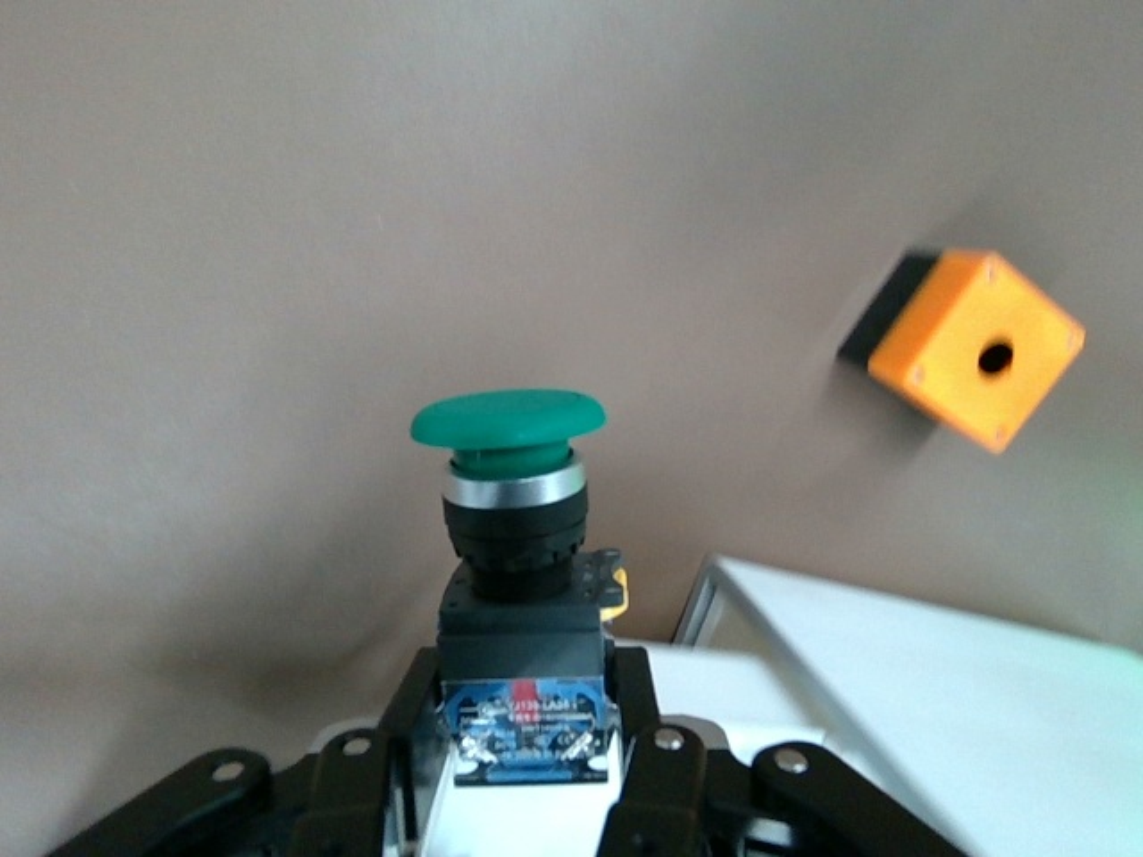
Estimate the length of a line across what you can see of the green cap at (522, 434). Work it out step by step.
Real span ≈ 3.5 cm
Opposite edges: (411, 434), (584, 434)
Span in the image = 584 − 411 = 173 px
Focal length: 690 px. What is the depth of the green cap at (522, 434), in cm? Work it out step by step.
Depth = focal length × real span / span in the image = 690 × 3.5 / 173 = 14.0 cm
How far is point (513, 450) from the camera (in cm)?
13.6
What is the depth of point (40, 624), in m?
0.353
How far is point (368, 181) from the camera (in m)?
0.317
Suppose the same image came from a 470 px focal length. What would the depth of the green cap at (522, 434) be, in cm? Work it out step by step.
Depth = focal length × real span / span in the image = 470 × 3.5 / 173 = 9.5 cm
